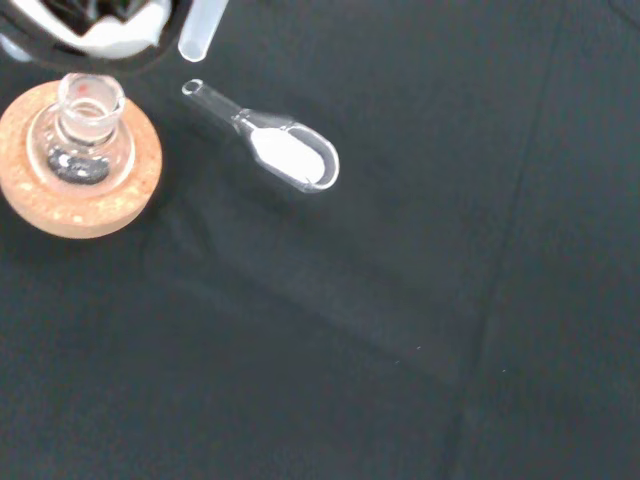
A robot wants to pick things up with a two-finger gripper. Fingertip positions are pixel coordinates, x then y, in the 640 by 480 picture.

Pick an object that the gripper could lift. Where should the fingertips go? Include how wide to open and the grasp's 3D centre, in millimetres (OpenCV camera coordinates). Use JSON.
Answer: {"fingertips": [[268, 95], [329, 213]], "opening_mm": 85, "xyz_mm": [-15, -56, 392]}

